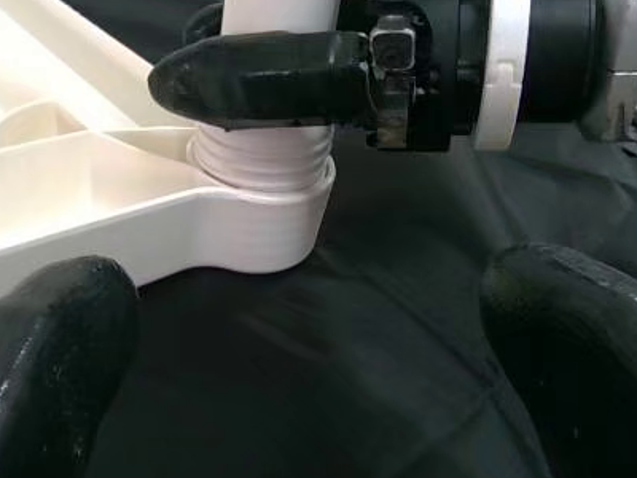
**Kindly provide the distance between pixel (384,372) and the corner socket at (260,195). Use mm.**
74

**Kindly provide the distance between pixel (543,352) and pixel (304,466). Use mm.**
122

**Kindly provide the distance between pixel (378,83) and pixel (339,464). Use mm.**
110

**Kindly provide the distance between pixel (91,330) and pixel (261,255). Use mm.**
161

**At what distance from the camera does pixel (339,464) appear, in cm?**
19

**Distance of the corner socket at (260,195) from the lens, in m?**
0.22

